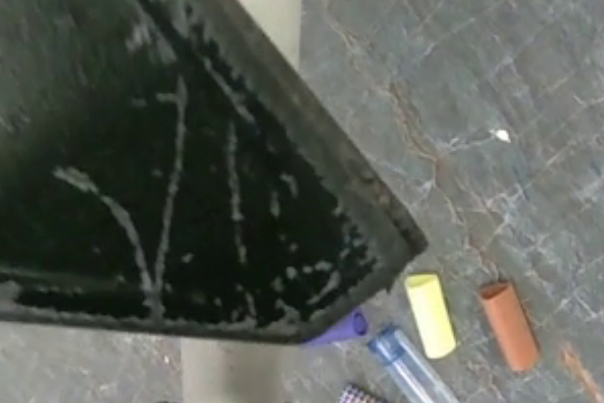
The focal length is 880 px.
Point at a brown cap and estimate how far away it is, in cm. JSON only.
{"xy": [505, 310], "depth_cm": 30.8}
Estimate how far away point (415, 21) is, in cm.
28.4
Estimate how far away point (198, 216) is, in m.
0.069
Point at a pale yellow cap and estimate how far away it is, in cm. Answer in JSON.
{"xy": [426, 300], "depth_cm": 32.3}
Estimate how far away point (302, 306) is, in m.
0.074
